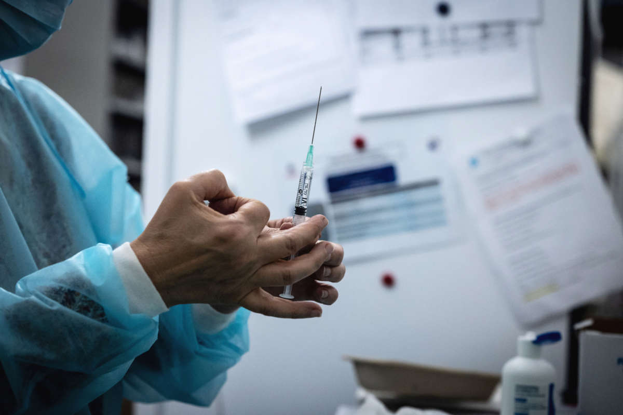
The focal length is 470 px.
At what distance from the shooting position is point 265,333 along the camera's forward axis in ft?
4.06

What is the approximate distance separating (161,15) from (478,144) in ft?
3.10

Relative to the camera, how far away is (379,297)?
1.18m

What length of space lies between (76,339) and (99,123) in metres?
2.54

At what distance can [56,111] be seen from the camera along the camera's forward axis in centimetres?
84

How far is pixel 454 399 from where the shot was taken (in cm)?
96

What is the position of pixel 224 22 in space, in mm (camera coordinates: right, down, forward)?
(-239, -507, 1288)

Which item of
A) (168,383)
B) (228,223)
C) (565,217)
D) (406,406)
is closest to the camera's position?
(228,223)

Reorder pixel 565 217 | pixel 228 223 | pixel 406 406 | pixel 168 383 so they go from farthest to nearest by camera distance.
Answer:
pixel 565 217
pixel 406 406
pixel 168 383
pixel 228 223

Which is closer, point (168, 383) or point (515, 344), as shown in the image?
point (168, 383)

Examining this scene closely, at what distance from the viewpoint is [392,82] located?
1.19 metres

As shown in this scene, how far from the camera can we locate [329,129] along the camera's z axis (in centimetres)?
122

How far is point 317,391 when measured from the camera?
3.92 ft

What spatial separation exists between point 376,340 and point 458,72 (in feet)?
2.28

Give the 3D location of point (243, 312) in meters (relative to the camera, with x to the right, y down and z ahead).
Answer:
(-0.12, 0.18, 0.82)

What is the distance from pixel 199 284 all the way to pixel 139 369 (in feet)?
1.10

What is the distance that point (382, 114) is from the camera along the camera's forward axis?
1.20 metres

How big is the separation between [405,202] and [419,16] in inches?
18.4

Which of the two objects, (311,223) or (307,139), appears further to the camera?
(307,139)

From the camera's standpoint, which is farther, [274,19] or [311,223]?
[274,19]

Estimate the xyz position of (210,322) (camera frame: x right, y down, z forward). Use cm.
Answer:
(-16, 18, 73)

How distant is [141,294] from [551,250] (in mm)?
933

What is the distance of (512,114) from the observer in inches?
45.0
